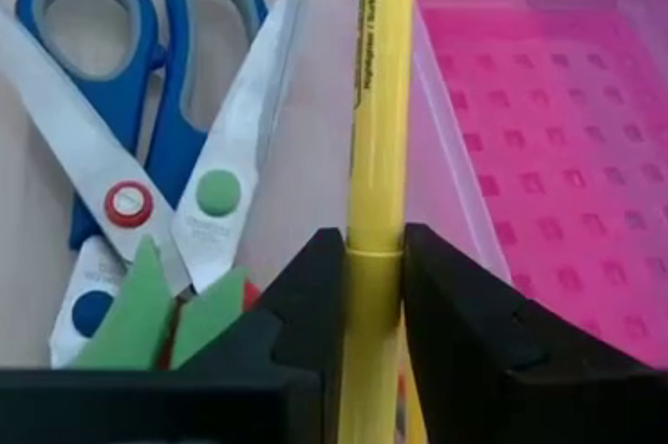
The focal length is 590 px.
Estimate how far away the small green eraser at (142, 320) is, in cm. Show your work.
Physical size ≈ 1.3 cm
Endpoints: (112, 303), (167, 334)
Size in pixels = √((167 − 112)² + (334 − 303)²) = 63 px
Depth = focal length × physical size / size in pixels = 590 × 1.3 / 63 = 12.2 cm
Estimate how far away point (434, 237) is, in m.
0.099
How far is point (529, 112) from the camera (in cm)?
21.9
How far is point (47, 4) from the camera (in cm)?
16.2
